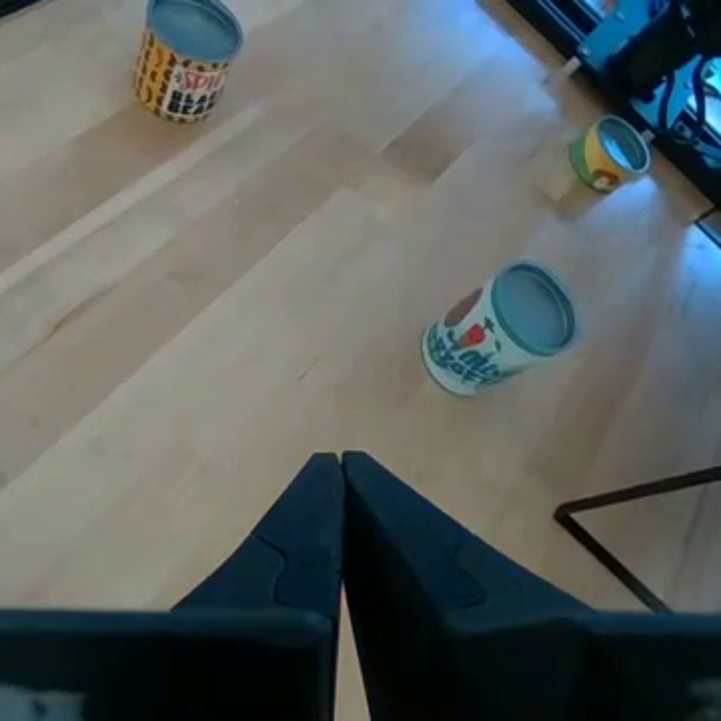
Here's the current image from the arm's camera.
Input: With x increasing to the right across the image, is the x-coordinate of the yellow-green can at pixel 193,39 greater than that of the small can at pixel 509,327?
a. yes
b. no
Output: b
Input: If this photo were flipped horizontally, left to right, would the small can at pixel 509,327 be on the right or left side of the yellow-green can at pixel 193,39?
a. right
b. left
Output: b
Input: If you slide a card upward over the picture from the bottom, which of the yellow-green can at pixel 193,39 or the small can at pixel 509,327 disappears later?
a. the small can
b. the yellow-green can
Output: b
